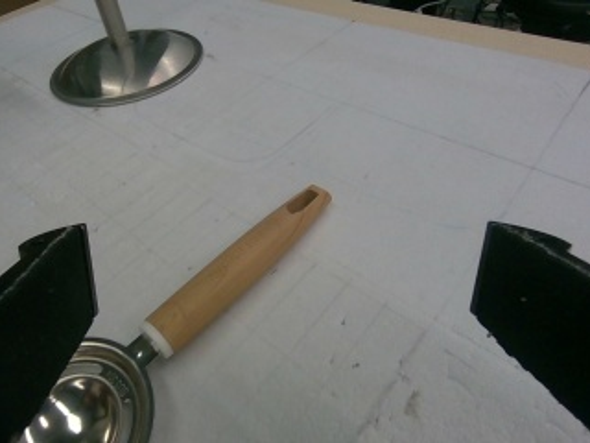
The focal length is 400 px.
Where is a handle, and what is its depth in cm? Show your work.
Position in the image: (216, 287)
Endpoints: (224, 251), (252, 283)
Span in the image = √((252 - 224)² + (283 - 251)²) = 43 px
True span ≈ 2.0 cm
Depth = focal length × true span / span in the image = 400 × 2.0 / 43 = 18.6 cm
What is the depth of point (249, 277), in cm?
18.9
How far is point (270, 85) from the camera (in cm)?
32.4
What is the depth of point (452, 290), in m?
0.178
